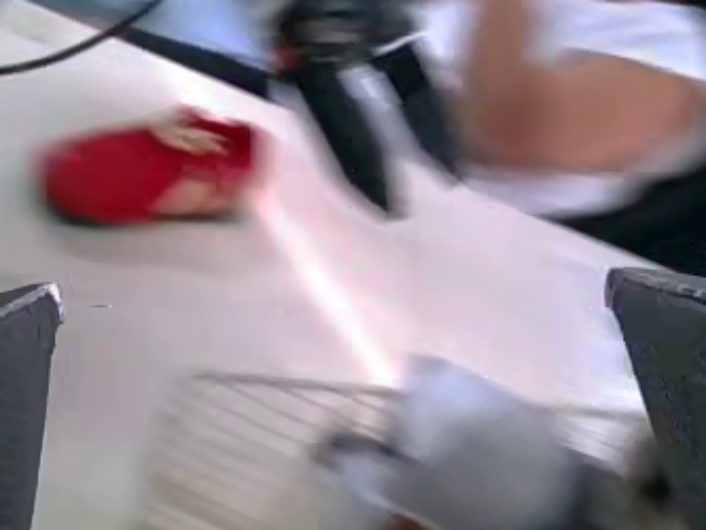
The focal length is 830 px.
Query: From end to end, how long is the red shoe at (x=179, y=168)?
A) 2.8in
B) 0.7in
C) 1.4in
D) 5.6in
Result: D)
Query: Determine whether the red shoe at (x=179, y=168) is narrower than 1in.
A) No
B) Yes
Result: A)
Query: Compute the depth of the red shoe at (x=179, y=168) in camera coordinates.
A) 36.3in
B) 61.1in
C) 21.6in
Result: C)
